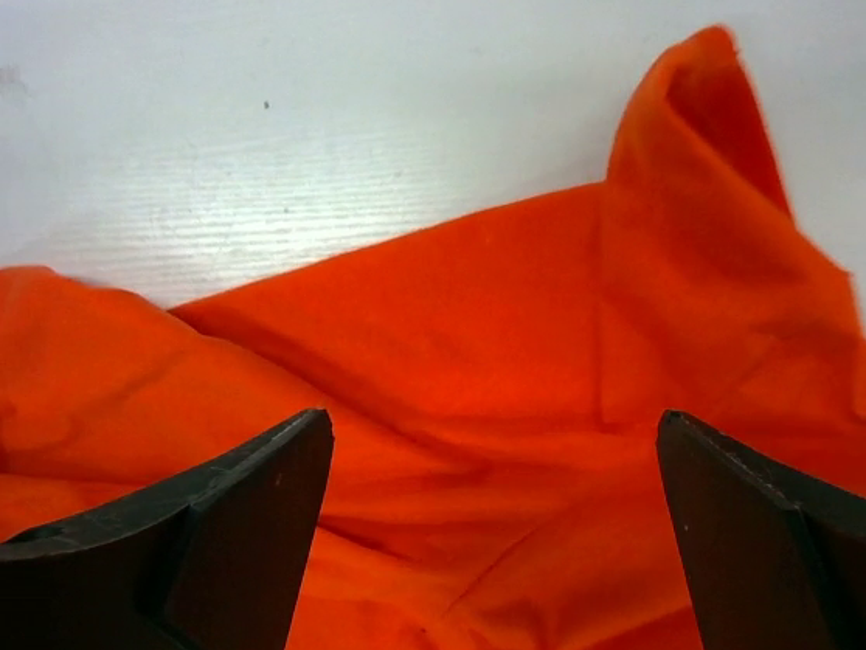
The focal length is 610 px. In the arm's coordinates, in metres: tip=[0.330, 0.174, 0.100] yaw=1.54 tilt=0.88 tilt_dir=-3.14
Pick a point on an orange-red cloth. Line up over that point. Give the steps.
Orange-red cloth: at (494, 357)
Where the gripper would land: (503, 397)
Error right in the picture ≈ -0.003 m
Error up in the picture ≈ 0.016 m
Picture right, in the arm's axes = (cos(yaw), sin(yaw)) = (cos(1.54), sin(1.54)) = (0.031, 1.000)
Picture up, in the arm's axes = (-sin(yaw), cos(yaw)) = (-1.000, 0.031)
Move = error right * picture right + error up * picture up = -0.003 * (0.031, 1.000) + 0.016 * (-1.000, 0.031) = (-0.016, -0.003) m
Target = tip + move = (0.330, 0.174) + (-0.016, -0.003) = (0.314, 0.171) m
Distance to move = sqrt((-0.016)^2 + (-0.003)^2) = 0.016 m
Lined up before the move (within 0.02 m)? 0.016 < 0.02, so yes
